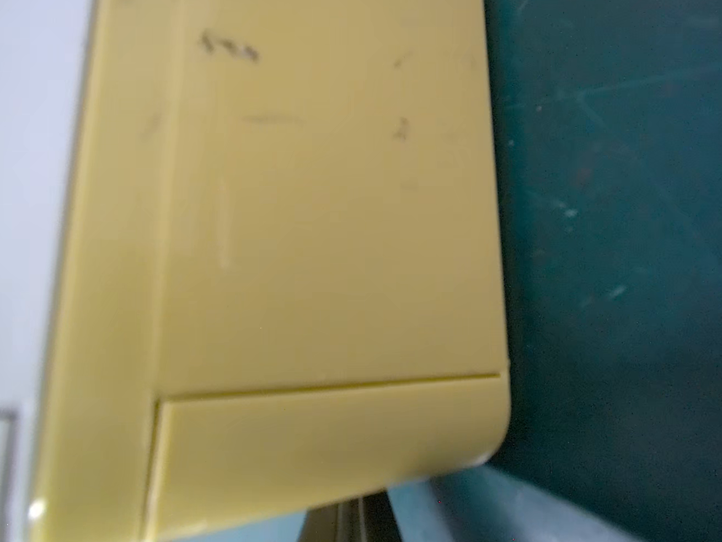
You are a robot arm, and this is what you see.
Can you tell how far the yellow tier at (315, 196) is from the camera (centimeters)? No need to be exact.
6 centimeters.

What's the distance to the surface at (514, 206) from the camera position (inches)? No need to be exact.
3 inches.

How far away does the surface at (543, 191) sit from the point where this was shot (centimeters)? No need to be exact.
8 centimeters.

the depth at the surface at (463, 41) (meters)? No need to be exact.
0.08 meters.

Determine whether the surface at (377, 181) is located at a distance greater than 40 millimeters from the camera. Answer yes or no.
Yes.

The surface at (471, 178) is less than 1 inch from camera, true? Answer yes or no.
No.

